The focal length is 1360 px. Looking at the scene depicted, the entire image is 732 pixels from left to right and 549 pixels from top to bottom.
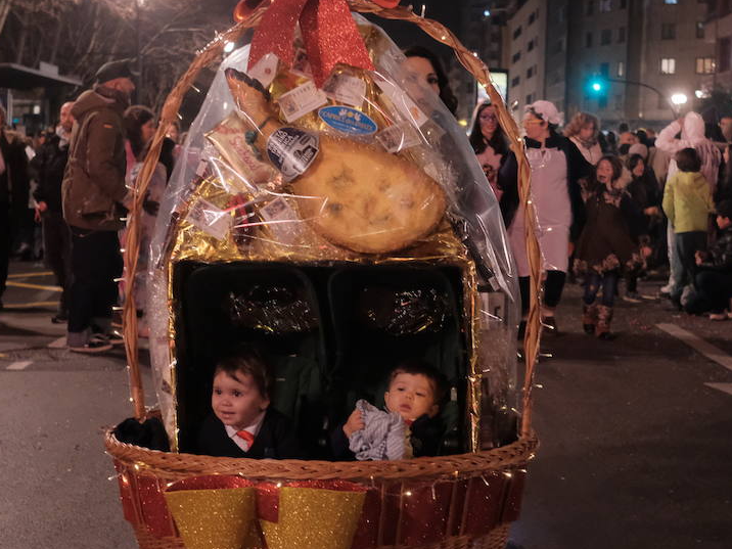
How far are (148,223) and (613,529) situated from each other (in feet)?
22.3

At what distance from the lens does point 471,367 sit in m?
4.68

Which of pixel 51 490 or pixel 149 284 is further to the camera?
pixel 51 490

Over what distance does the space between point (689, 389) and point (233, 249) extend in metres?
5.66

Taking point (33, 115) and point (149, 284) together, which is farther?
point (33, 115)

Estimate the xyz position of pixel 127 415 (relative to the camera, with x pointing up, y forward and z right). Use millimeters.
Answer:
(-852, 8241, -1437)

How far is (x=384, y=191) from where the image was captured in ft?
14.6

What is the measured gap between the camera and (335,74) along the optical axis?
4.53 metres

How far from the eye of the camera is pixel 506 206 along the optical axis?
10.1 meters

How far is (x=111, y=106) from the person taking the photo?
1039 cm

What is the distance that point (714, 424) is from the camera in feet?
26.9

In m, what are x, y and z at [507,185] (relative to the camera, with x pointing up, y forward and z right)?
(0.65, 9.94, 1.04)

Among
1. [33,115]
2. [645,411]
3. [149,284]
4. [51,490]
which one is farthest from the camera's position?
[33,115]

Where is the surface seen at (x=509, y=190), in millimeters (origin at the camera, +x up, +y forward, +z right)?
(618, 9972, 1060)

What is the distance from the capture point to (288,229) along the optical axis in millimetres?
4555

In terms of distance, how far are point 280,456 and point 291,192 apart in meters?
0.88

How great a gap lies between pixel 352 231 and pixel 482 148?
5.67m

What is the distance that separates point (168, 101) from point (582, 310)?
417 inches

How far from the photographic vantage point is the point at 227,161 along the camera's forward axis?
4.59 metres

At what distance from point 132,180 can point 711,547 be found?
6.19 meters

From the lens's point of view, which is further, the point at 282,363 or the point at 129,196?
the point at 129,196

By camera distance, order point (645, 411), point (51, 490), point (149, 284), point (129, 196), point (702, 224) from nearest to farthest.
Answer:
point (149, 284), point (51, 490), point (645, 411), point (129, 196), point (702, 224)

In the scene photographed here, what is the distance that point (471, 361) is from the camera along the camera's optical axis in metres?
4.67
